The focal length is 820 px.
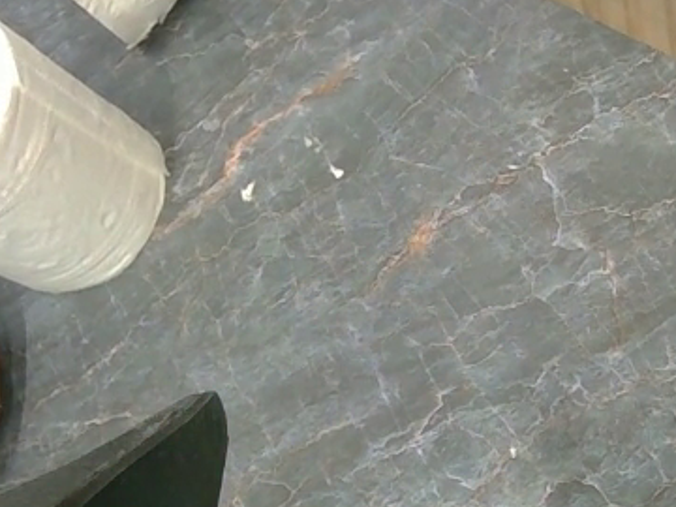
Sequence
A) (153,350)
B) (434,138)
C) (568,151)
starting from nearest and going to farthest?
1. (568,151)
2. (434,138)
3. (153,350)

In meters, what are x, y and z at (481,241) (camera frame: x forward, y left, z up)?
(0.351, -0.063, 0.005)

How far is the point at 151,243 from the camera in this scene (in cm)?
42.8

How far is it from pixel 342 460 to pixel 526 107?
0.176 m

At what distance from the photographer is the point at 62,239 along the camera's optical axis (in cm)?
39.5

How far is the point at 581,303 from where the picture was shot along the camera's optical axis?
32.3 centimetres

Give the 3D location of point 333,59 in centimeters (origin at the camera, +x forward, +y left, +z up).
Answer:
(41.8, 0.0, 9.6)

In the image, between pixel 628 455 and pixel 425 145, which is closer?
pixel 628 455

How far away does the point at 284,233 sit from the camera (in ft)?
1.299

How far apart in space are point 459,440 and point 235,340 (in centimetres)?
11.9

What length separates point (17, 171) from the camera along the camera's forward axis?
35.8 cm

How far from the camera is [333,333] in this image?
0.367 meters

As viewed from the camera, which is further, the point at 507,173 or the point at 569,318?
the point at 507,173

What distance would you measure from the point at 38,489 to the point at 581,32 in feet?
1.068

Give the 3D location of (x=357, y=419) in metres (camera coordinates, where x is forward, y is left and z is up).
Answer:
(0.348, -0.009, -0.071)

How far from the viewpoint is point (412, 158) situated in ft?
1.247

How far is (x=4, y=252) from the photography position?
15.25 inches

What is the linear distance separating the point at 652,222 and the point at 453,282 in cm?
8.8

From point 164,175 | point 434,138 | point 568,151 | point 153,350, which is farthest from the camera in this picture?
point 164,175

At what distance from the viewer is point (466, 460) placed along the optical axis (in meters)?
0.322

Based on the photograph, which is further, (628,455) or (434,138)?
(434,138)

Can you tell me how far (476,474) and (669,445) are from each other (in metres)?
0.077

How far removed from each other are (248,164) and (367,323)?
109mm
